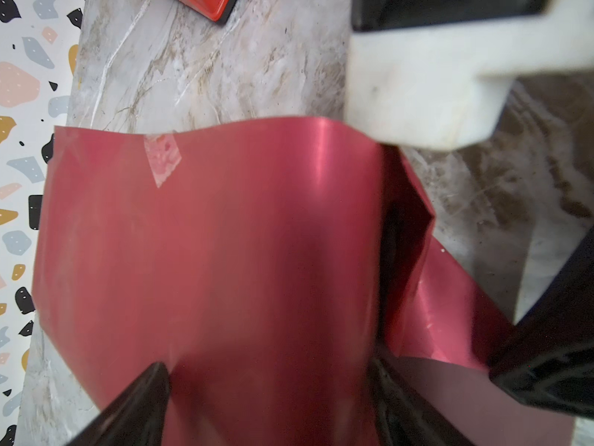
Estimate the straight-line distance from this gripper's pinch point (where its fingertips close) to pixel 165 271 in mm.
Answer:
59

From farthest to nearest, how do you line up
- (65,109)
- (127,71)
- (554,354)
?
(65,109), (127,71), (554,354)

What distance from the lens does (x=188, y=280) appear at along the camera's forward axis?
0.093 metres

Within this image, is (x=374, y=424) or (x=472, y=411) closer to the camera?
(x=374, y=424)

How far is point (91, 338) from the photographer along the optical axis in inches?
5.19

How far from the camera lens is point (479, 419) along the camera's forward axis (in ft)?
0.357

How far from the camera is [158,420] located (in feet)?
0.252

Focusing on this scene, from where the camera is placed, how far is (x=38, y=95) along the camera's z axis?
1.167ft

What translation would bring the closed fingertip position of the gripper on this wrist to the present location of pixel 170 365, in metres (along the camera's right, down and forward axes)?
(-0.040, -0.002, 0.002)

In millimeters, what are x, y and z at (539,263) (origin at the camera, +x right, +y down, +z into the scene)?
(93, 15, 107)

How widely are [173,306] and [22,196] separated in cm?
47.7

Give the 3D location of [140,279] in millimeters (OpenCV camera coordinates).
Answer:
(-75, 25, 110)

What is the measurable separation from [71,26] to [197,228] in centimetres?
52.6

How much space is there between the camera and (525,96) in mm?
115

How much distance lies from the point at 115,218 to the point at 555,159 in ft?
0.652

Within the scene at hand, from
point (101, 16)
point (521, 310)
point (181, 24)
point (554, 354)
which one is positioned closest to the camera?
point (554, 354)

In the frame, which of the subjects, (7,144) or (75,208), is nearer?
(75,208)

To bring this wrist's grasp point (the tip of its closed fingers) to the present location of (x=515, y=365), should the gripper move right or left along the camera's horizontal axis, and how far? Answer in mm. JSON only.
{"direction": "right", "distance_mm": 85}

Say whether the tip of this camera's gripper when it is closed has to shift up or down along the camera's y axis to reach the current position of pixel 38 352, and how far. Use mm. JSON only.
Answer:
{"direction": "down", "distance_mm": 135}

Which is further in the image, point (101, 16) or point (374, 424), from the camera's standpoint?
point (101, 16)

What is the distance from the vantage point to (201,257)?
3.55 inches

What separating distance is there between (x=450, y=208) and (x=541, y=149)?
0.036m

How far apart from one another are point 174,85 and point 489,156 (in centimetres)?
24.6

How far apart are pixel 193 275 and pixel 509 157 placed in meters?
0.136

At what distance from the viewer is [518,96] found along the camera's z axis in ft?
0.382

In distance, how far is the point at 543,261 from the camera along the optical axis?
0.107 metres

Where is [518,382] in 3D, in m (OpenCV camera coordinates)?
(0.077, 0.053, 0.094)
